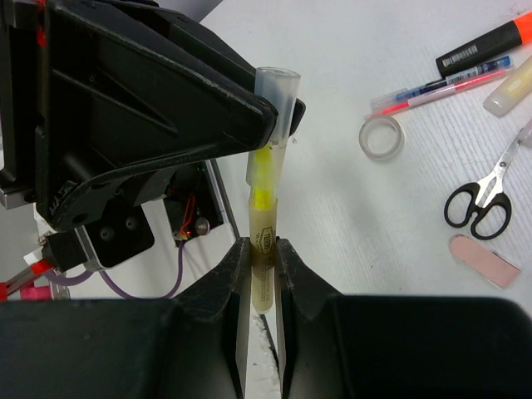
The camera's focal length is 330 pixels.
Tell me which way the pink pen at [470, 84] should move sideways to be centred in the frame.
Left.

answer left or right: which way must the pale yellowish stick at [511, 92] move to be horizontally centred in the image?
Left.

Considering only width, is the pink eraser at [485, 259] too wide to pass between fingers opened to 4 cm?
Nope.

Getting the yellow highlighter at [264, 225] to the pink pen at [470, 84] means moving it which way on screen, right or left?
Right.

